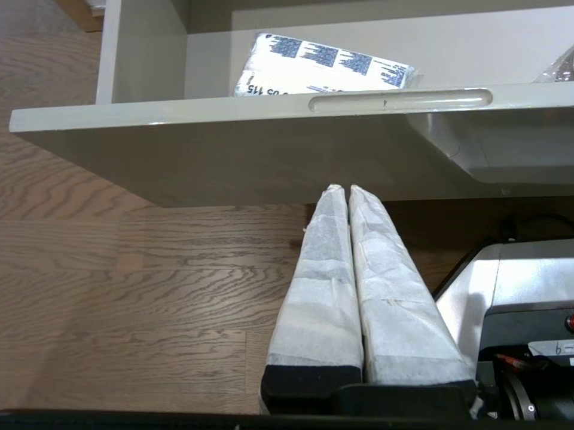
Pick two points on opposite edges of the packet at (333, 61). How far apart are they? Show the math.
Physical size ≈ 17.8 cm
Edge pixels: (244, 64), (391, 60)
Apparent size = √((391 - 244)² + (64 - 60)²) = 147 px
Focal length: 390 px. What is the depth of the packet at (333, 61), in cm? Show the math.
Distance = focal length · physical size / apparent size = 390 · 17.8 / 147 = 47.2 cm
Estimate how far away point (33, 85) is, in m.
1.029
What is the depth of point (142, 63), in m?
0.401
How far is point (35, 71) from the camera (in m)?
1.038
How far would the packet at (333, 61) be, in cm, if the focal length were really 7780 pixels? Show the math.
Distance = focal length · physical size / apparent size = 7780 · 17.8 / 147 = 942.1 cm
